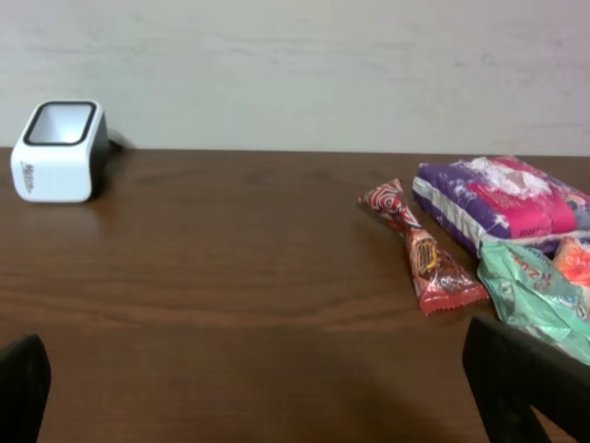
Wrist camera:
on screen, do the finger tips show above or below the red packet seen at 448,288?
Below
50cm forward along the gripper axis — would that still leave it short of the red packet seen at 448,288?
No
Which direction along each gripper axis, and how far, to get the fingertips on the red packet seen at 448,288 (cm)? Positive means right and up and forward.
(16.3, -12.4, 20.8)
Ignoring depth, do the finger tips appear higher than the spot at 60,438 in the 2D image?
Yes
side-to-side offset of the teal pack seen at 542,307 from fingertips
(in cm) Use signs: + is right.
20.8
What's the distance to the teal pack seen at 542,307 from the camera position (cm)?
28.7
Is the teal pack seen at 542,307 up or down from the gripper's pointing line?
down
